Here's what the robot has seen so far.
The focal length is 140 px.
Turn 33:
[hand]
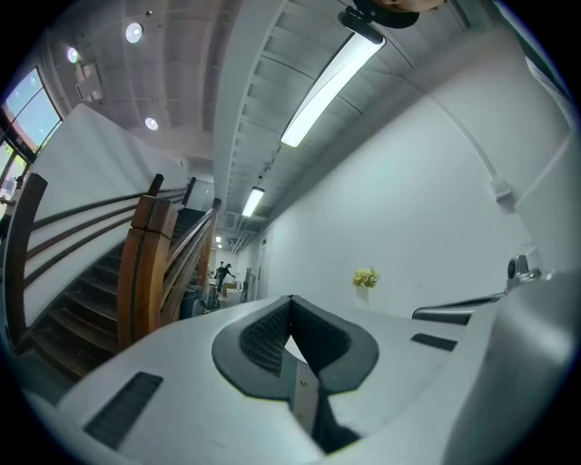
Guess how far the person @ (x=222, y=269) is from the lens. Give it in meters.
4.00 metres
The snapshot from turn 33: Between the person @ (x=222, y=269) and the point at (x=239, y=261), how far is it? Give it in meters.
0.66 metres
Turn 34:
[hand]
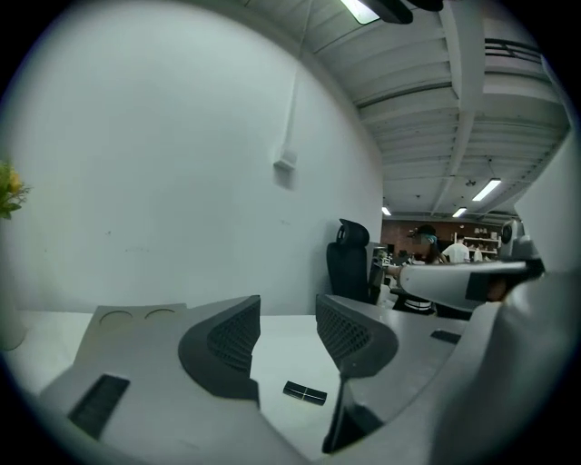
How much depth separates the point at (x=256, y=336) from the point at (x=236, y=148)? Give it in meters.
0.31 metres
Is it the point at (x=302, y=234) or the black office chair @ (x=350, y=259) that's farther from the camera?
The black office chair @ (x=350, y=259)
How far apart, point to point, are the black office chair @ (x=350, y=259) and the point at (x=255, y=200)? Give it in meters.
0.63 metres
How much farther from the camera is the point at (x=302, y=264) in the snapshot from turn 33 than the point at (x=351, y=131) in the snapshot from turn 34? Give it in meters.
0.60 metres
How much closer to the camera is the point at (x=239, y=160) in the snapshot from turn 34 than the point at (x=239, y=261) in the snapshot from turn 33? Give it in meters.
4.08 metres
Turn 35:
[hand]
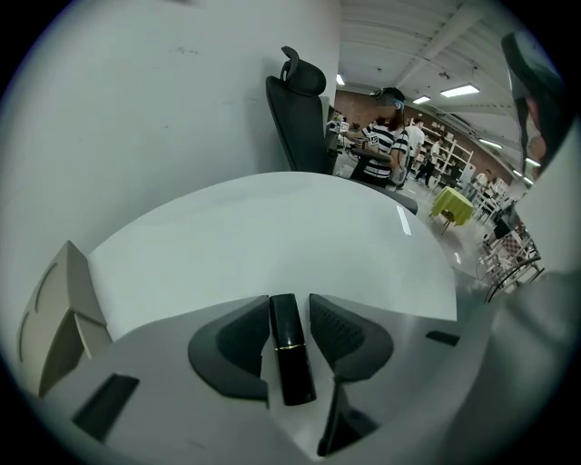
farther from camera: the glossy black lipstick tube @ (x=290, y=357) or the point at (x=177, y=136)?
The point at (x=177, y=136)
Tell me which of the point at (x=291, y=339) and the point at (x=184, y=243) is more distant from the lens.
The point at (x=184, y=243)
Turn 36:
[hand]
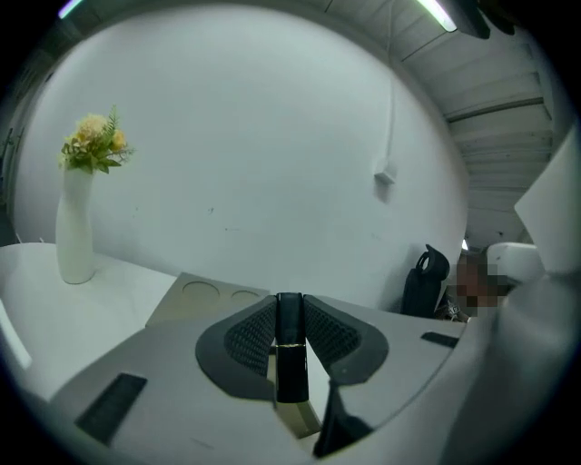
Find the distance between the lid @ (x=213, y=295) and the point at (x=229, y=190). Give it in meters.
0.27 metres
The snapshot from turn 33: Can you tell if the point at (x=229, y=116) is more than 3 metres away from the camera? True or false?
False
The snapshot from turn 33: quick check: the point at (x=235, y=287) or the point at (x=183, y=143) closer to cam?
The point at (x=183, y=143)
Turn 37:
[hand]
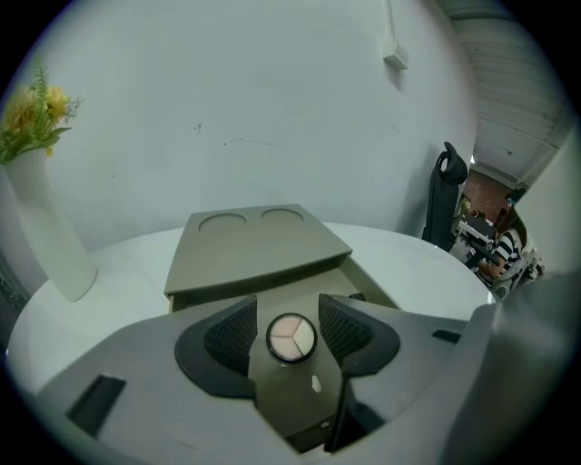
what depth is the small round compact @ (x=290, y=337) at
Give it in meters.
0.11 metres
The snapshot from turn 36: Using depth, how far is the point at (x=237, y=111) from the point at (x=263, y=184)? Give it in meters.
0.24 metres
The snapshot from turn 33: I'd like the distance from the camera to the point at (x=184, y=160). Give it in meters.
2.88 metres
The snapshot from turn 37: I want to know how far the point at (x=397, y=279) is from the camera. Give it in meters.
0.21 metres
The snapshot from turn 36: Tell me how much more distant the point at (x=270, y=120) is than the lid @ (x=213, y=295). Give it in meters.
0.08 metres
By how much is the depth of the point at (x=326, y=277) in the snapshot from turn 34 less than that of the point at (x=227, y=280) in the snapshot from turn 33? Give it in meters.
3.45 metres
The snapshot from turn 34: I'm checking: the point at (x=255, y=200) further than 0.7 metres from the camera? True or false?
False
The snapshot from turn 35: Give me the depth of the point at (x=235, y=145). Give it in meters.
0.42 metres
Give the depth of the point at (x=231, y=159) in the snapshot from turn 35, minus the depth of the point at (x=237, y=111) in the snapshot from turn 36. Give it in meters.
0.11 metres
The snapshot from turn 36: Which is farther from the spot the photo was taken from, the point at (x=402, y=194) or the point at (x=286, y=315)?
The point at (x=402, y=194)
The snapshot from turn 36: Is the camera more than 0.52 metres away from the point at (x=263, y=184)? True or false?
False
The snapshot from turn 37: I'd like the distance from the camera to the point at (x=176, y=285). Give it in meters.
0.11 metres
